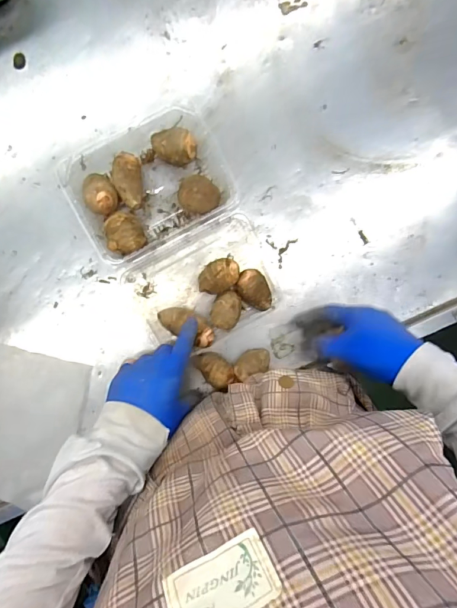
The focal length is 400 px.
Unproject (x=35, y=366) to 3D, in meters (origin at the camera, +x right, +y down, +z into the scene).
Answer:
(-0.248, 0.082, 0.496)

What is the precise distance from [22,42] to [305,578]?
60.1 centimetres

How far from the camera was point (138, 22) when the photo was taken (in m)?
0.50

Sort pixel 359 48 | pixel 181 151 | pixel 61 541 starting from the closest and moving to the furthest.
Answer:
pixel 61 541 < pixel 181 151 < pixel 359 48

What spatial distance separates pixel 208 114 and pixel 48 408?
42.1 centimetres

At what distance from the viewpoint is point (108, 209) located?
461 millimetres

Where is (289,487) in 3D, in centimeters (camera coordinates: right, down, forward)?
(3.5, 10.8, 22.3)

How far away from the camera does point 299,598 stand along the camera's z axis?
0.529ft

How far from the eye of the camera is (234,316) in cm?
48.1

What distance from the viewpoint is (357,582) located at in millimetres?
162

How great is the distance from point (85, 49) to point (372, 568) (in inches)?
22.77

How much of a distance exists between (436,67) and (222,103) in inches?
10.68

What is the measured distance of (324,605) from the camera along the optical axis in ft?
0.52

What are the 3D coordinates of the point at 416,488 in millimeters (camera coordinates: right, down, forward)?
(96, 95, 197)

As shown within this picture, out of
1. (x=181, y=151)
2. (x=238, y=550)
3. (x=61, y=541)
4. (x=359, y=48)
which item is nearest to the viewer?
(x=238, y=550)

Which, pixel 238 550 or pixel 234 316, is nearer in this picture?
pixel 238 550

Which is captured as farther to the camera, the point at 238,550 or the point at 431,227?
the point at 431,227

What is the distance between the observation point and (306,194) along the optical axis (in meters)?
0.52

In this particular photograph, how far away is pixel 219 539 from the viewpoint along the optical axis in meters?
0.20

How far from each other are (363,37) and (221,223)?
281mm

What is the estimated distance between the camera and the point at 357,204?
527 mm

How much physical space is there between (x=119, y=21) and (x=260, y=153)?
8.78 inches
